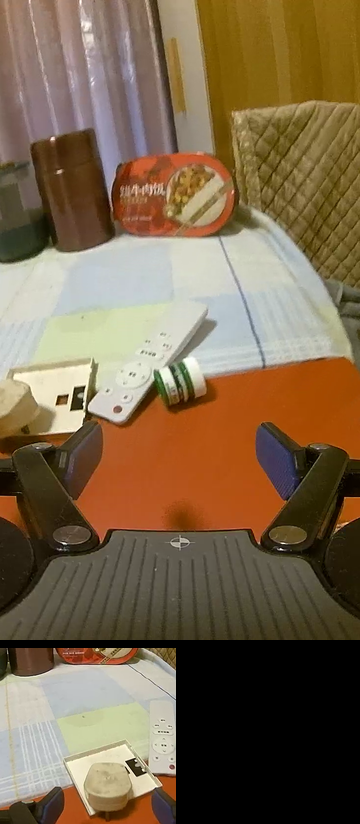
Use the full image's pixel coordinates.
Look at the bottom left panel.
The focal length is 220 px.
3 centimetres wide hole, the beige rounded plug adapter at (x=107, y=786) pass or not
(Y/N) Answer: N.
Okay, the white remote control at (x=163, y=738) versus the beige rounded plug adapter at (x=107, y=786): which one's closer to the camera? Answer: The beige rounded plug adapter.
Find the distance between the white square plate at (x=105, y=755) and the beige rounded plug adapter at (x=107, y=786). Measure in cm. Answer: 8.9 centimetres.
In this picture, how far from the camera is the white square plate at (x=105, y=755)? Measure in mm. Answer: 286 millimetres.
